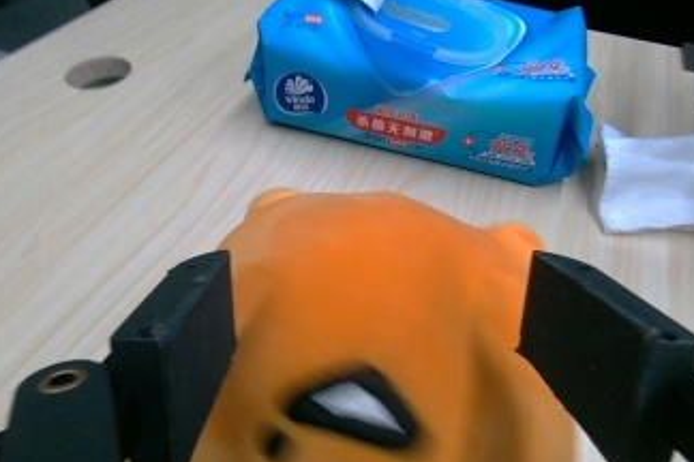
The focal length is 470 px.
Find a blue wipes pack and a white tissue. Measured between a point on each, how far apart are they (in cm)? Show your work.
Blue wipes pack: at (444, 78), depth ≈ 25.5 cm
White tissue: at (686, 180), depth ≈ 26.5 cm
Offset across the image ≈ 15.2 cm
Depth offset = 26.5 − 25.5 = 1.0 cm
Total distance = √(offset across the image² + depth offset²) = √(15.2² + 1.0²) = 15.2 cm
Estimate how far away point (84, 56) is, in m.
0.377
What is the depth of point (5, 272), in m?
0.238
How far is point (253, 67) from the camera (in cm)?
29.2
